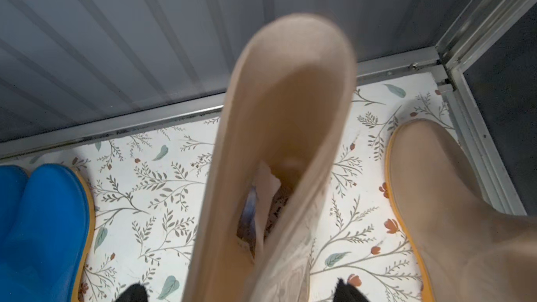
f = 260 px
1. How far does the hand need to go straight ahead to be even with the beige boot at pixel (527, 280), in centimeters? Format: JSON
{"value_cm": 5.4}
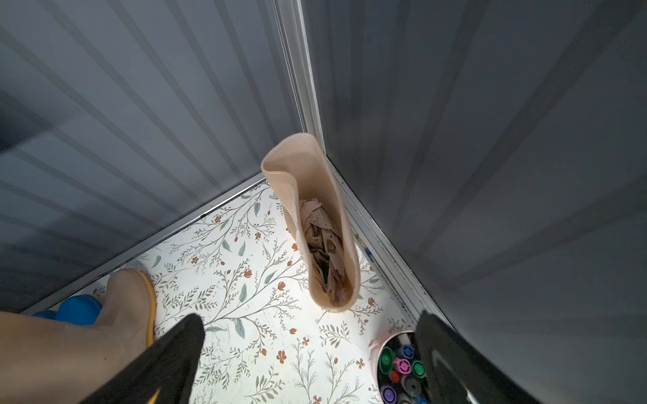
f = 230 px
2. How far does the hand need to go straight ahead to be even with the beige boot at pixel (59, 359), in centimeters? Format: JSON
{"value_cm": 10.2}
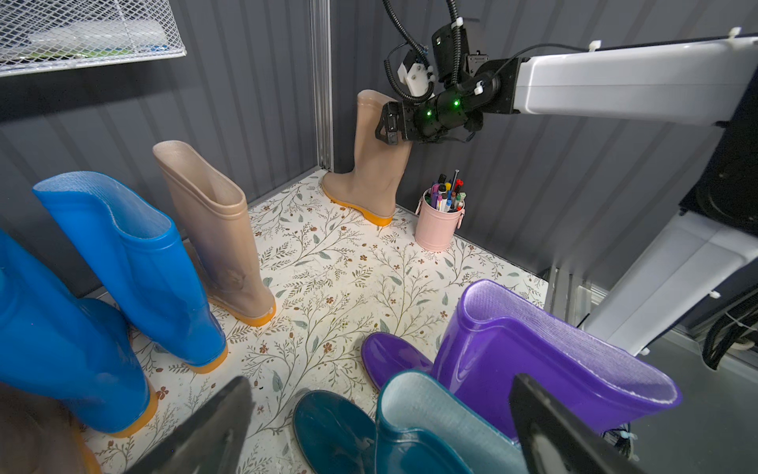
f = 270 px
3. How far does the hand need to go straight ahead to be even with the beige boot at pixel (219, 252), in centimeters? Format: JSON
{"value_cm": 23.8}
